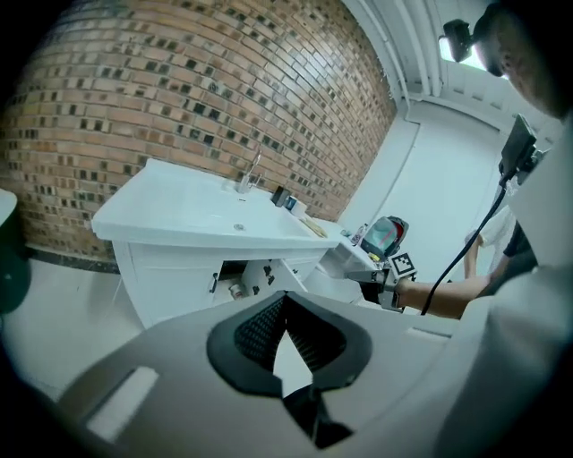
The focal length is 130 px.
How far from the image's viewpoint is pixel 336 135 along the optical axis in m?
0.95

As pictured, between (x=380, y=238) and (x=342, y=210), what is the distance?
2.415 feet

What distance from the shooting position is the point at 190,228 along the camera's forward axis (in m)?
0.28

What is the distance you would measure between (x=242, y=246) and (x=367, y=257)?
1026mm

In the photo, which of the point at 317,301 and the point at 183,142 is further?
the point at 183,142

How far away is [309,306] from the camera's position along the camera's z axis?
0.261 feet

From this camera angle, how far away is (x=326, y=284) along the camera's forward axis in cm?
115.2

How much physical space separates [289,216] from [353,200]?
3.799 ft

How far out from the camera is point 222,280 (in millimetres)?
840

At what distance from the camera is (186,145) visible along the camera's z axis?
503 mm

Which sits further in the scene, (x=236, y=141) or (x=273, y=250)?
(x=236, y=141)

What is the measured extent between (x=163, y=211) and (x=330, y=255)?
1.43 m

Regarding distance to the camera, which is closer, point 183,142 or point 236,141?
point 183,142

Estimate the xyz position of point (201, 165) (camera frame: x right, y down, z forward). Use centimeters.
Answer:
(-44.4, -32.6, 60.0)

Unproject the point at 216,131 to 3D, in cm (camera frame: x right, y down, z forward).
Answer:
(-35.3, -48.0, 54.2)

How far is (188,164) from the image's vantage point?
0.56 meters

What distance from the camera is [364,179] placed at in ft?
5.09
